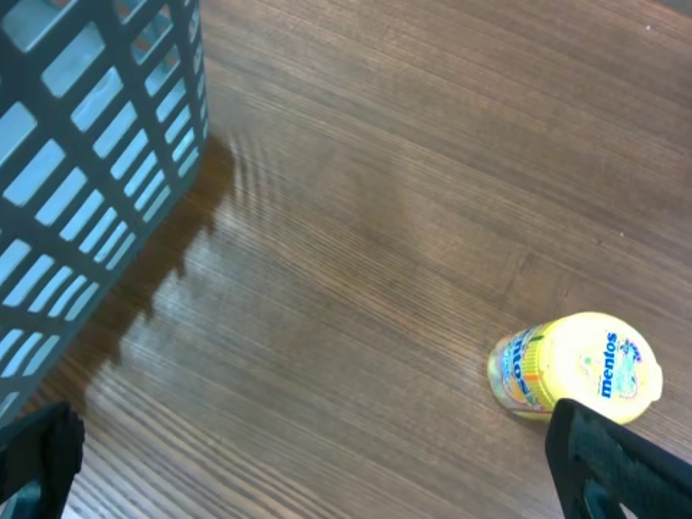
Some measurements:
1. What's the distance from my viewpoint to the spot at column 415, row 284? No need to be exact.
339 millimetres
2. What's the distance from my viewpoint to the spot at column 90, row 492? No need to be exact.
277 millimetres
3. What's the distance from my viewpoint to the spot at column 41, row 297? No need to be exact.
211 millimetres
